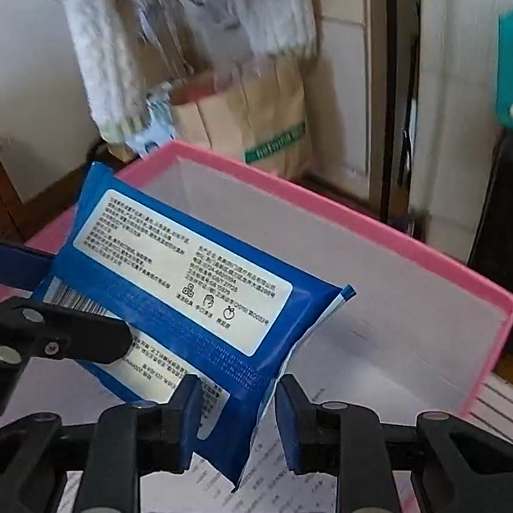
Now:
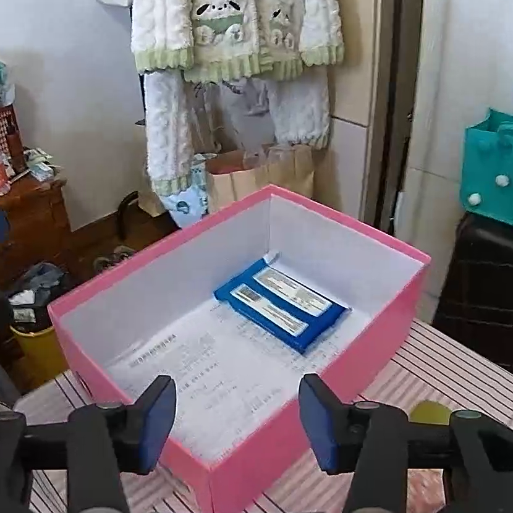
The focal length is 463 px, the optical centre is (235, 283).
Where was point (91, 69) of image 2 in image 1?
[26, 9]
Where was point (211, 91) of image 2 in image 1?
[174, 8]
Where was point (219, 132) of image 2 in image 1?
[189, 53]
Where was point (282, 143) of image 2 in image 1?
[260, 57]
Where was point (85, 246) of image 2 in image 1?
[51, 212]
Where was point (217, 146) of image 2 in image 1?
[189, 69]
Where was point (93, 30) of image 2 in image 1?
out of view
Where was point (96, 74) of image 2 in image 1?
[34, 13]
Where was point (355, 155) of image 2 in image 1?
[353, 62]
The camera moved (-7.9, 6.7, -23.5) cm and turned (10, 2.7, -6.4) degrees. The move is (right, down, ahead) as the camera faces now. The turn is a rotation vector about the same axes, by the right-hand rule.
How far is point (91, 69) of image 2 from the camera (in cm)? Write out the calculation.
In image 1: (26, 9)
Lens distortion: too large to triangulate
Depth ≈ 135.4 cm
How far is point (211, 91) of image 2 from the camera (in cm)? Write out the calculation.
In image 1: (174, 8)
Lens distortion: too large to triangulate
Depth ≈ 152.9 cm
